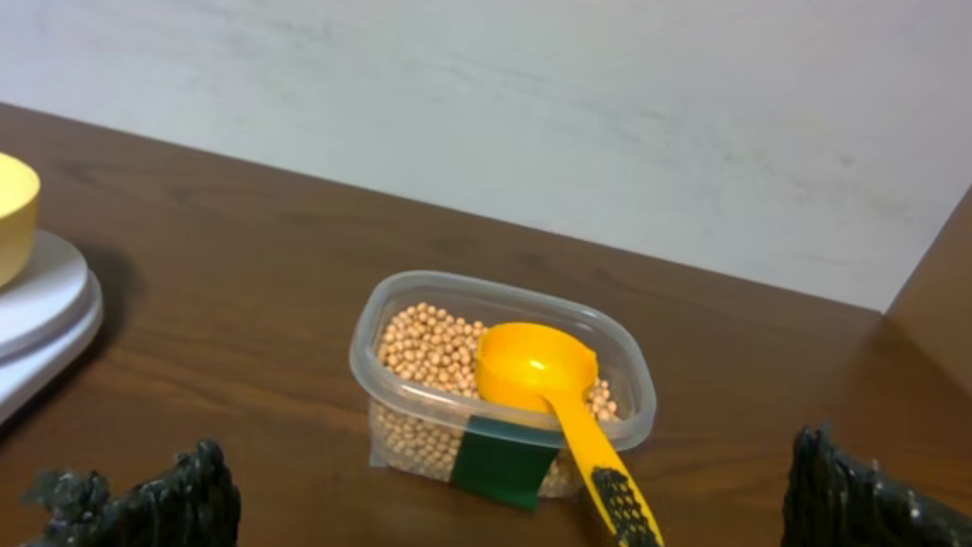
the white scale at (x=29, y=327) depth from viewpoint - 27.2 cm
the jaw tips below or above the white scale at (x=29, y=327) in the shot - below
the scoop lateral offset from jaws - 1.9 cm to the right
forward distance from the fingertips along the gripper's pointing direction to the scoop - 18.8 cm
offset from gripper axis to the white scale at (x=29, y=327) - 23.4 cm to the left / 5.3 cm down
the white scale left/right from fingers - 23.4 cm to the left
